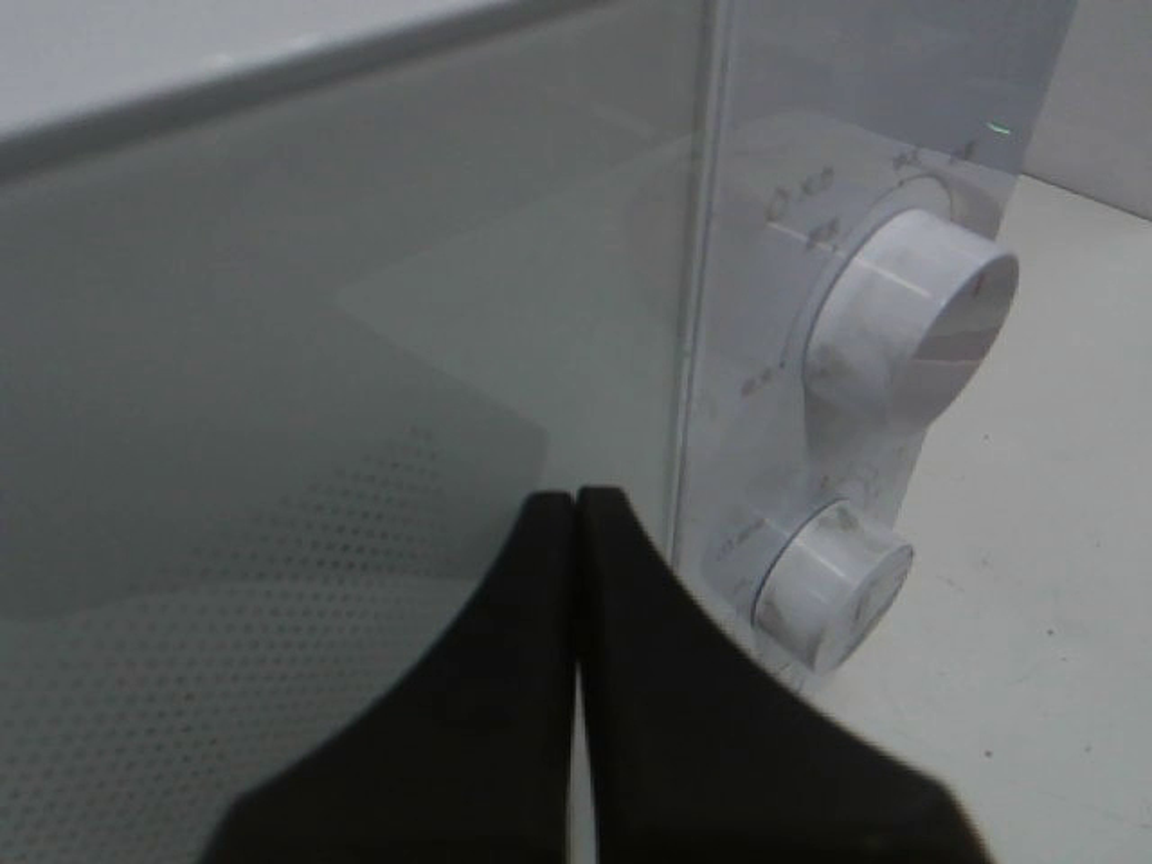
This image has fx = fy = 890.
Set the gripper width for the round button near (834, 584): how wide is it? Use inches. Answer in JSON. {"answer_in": 1.3}
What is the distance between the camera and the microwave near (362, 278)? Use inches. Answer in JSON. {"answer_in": 3.5}
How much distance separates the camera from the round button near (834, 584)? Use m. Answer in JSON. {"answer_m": 0.187}
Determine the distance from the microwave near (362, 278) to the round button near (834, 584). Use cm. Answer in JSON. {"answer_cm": 13.5}
